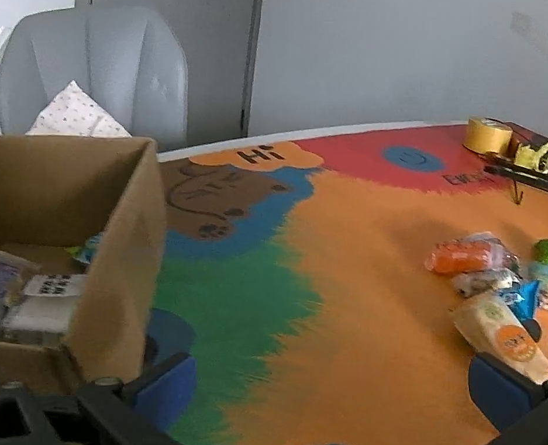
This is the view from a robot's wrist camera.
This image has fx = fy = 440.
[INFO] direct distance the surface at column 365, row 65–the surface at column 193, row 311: 133.2 cm
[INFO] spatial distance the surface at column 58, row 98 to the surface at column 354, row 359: 89.8 cm
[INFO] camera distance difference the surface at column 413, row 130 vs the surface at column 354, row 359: 45.7 cm
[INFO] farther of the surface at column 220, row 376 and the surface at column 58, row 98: the surface at column 58, row 98
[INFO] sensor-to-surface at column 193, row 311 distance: 30.4 cm
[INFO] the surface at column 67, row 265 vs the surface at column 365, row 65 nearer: the surface at column 67, row 265
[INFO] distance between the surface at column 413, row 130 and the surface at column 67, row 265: 61.2 cm
